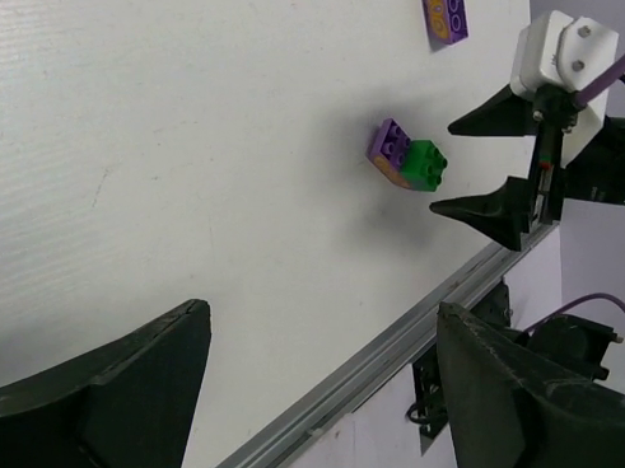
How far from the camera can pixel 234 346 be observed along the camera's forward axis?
0.338 m

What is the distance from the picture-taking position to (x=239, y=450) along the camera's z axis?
0.351 metres

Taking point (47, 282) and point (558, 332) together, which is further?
point (558, 332)

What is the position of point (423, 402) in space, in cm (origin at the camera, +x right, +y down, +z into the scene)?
(11.5, 17.5, 50.4)

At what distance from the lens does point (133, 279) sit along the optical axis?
0.284 metres

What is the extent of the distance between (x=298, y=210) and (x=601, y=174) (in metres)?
0.204

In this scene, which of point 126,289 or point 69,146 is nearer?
point 69,146

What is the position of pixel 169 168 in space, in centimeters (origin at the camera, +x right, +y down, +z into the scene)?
(-8.2, -3.7, 29.3)

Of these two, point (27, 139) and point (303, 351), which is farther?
point (303, 351)

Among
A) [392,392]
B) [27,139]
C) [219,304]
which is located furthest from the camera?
[392,392]

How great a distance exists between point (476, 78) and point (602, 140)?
243 mm

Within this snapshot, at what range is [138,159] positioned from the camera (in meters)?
0.279

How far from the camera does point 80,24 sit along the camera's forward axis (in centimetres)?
25.3

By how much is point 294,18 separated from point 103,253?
0.200m

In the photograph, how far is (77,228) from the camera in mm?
261

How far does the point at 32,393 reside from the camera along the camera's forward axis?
7.9 centimetres

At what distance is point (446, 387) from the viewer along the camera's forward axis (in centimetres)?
13.2

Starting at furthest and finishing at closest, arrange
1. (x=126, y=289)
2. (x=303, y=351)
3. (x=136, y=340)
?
(x=303, y=351) → (x=126, y=289) → (x=136, y=340)

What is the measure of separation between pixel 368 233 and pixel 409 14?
192 millimetres

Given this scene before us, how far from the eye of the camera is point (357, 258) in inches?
16.46

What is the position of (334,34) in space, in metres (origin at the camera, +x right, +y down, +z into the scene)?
(0.016, -0.146, 0.373)

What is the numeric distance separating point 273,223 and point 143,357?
0.826ft

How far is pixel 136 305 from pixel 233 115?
0.426ft
